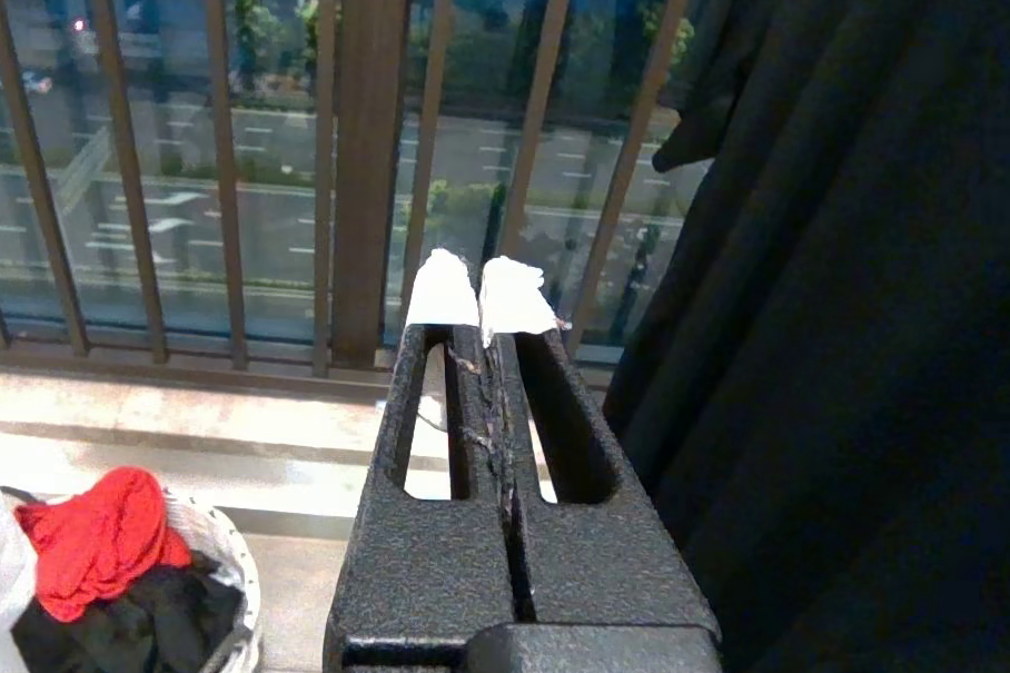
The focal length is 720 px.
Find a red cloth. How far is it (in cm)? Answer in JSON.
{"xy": [101, 536], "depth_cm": 83.3}
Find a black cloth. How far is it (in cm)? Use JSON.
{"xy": [136, 647], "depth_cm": 75.6}
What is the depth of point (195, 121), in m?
0.907
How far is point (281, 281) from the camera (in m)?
1.066
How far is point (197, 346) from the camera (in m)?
1.130
